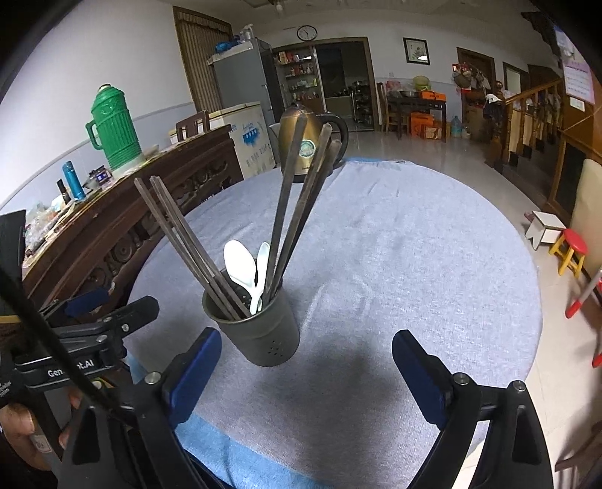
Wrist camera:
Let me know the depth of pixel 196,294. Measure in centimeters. ~35.4 cm
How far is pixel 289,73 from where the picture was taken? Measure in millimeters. ~3242 mm
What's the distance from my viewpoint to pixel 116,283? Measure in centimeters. ~39.8 cm
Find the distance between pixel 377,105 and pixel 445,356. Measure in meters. ~4.593 m
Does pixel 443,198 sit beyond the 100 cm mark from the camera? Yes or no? No
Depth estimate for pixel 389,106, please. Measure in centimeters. ~322.3 cm
